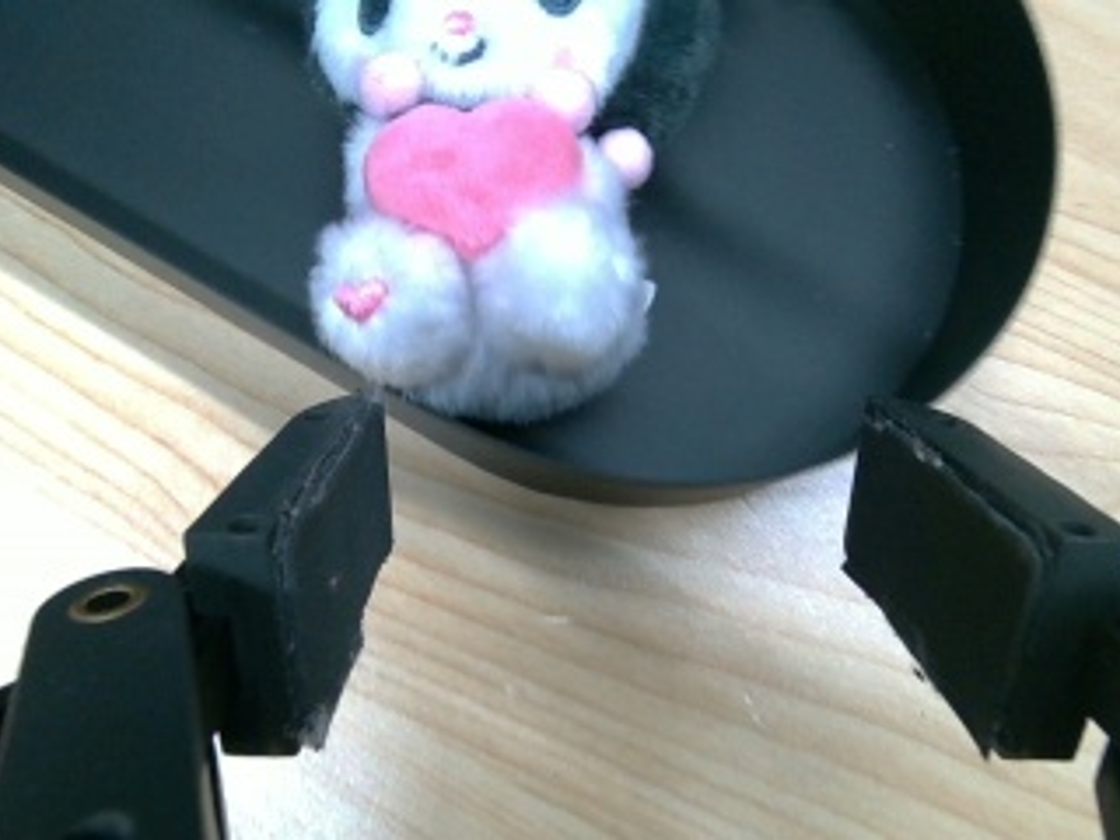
depth of the plush toy @ <481, 288>: 107 mm
the pink heart @ <463, 166> grip opening: 28 mm
range to the pink heart @ <463, 166>: 107 mm
